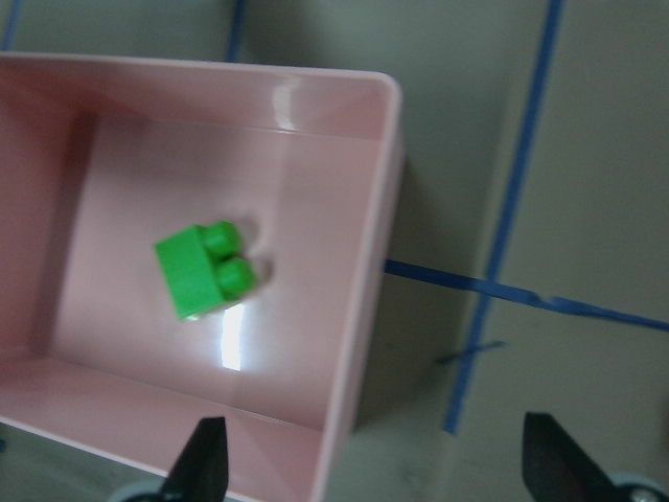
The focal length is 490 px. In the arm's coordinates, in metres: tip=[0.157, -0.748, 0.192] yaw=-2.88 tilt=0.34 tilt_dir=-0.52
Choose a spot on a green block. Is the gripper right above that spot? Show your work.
Green block: at (205, 279)
Spot straight below the gripper: (421, 364)
Offset right in the picture ≈ -0.148 m
Offset up in the picture ≈ 0.063 m
Picture right, in the arm's axes = (cos(yaw), sin(yaw)) = (cos(-2.88), sin(-2.88)) = (-0.966, -0.259)
Picture up, in the arm's axes = (-sin(yaw), cos(yaw)) = (0.259, -0.966)
Move = offset right · picture right + offset up · picture up = -0.148 · (-0.966, -0.259) + 0.063 · (0.259, -0.966) = (0.159, -0.023) m
Goal = tip + move = (0.157, -0.748) + (0.159, -0.023) = (0.316, -0.771) m
Length of the move = √(0.159² + (-0.023)²) = 0.161 m
Lined up (within 0.02 m)? 0.161 ≥ 0.02, so no
